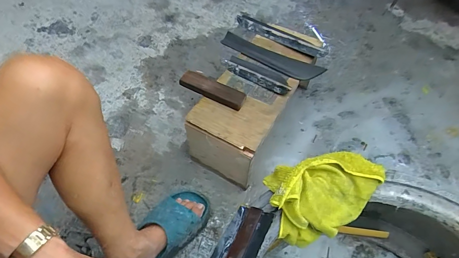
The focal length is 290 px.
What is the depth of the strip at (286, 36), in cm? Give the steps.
Edges: (236, 18), (327, 54)
Real span: about 27.5 cm
Span in the image = sqrt((327 - 236)^2 + (54 - 18)^2) = 98 px
Distance from the camera = focal length * real span / span in the image = 290 * 27.5 / 98 = 81.4 cm
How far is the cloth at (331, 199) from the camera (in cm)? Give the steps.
Edges: (269, 203), (385, 172)
Real span: about 20.6 cm
Span in the image = sqrt((385 - 269)^2 + (203 - 172)^2) = 120 px
Distance from the camera = focal length * real span / span in the image = 290 * 20.6 / 120 = 49.8 cm
